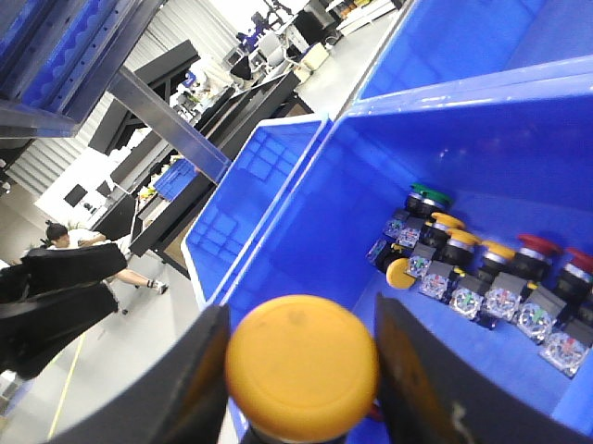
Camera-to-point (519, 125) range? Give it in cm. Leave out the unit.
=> 33.6
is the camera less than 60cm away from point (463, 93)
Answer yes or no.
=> Yes.
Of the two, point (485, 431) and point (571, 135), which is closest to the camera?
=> point (485, 431)
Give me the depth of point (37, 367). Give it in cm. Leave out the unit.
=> 30.2
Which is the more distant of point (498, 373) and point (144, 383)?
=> point (498, 373)
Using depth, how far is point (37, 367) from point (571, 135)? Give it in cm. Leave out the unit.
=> 38.5
